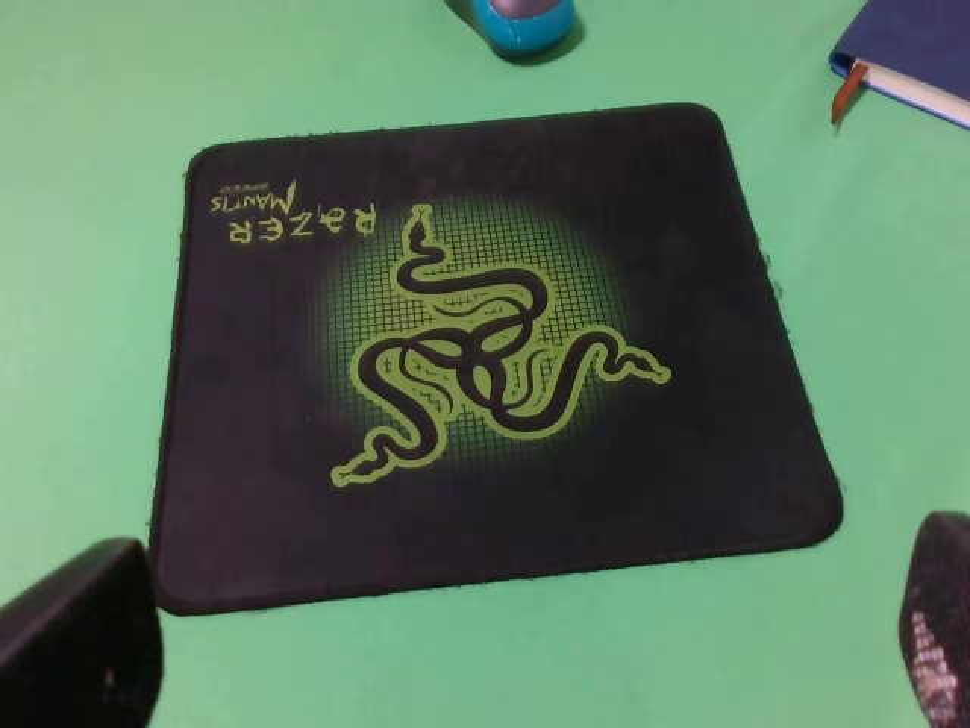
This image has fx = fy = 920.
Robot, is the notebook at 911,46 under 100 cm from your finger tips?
Yep.
